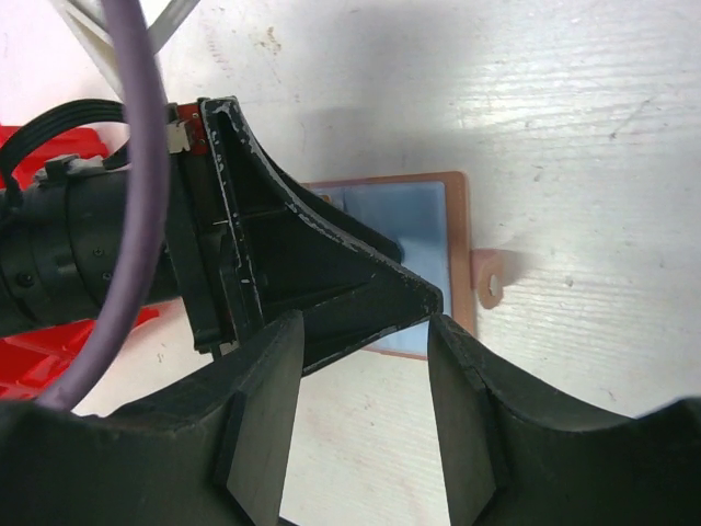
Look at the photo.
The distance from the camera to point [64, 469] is 3.9 centimetres.
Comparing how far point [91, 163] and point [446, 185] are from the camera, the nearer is point [91, 163].
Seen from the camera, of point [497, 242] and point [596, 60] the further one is point [497, 242].
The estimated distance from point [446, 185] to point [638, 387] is 13.3 centimetres.
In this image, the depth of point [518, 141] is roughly 22.1 centimetres.
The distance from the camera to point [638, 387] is 21.4 centimetres.
